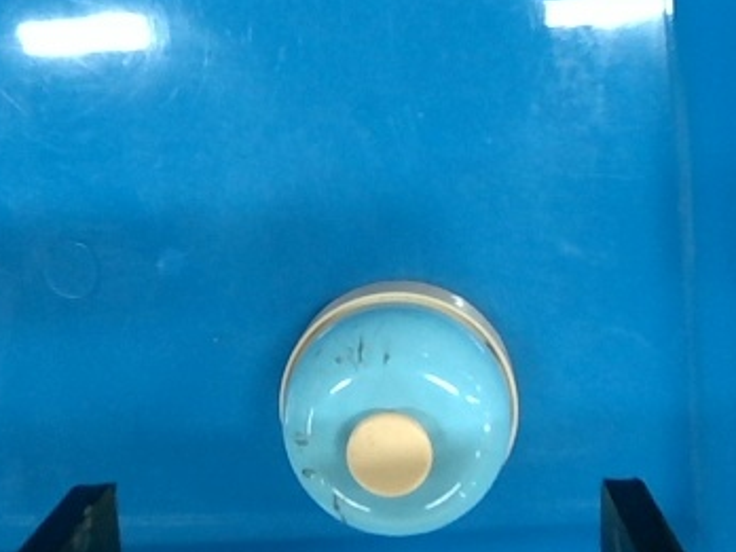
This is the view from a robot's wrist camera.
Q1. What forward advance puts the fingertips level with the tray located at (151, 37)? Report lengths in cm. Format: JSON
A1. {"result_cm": 7.1}

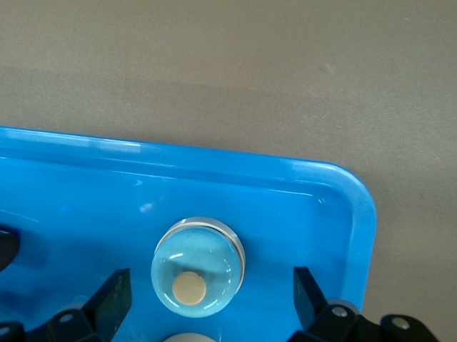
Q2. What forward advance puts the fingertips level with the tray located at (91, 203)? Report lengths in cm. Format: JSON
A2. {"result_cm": 4.3}

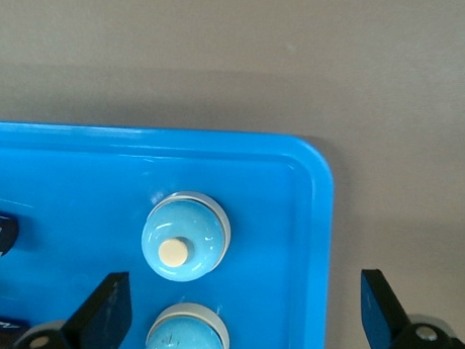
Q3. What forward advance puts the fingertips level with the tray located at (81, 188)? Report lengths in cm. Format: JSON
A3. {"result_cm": 14.3}

